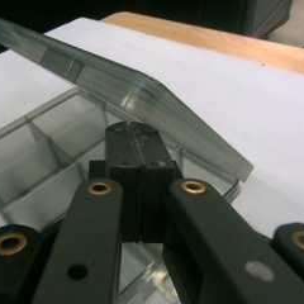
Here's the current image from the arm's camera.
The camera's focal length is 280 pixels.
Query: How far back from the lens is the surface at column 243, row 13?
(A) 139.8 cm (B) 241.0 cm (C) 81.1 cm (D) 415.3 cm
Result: A
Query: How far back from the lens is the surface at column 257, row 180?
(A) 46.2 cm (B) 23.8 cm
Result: B
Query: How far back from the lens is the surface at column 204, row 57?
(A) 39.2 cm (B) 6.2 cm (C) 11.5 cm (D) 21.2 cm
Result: A
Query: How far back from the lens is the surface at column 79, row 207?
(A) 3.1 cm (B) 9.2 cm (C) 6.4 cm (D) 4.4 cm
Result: C
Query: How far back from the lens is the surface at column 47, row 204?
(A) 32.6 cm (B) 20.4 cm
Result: B
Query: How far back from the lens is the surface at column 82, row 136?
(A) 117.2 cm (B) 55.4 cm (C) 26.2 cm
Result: C
